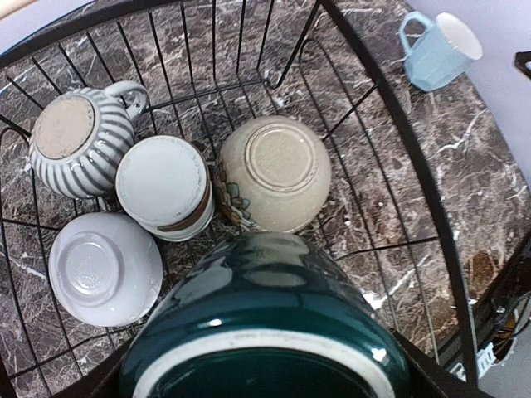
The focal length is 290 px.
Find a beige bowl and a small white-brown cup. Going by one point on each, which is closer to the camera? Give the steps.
Beige bowl: at (274, 172), depth ≈ 21.9 cm
Small white-brown cup: at (163, 186), depth ≈ 18.4 cm
Compare the depths: 18.4 < 21.9
Closer: small white-brown cup
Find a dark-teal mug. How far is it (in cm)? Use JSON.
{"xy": [265, 315], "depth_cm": 5.8}
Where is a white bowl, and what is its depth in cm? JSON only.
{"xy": [104, 267], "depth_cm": 19.5}
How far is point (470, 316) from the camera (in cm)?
14.2
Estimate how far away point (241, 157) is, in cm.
22.1
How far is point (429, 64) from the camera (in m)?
0.313
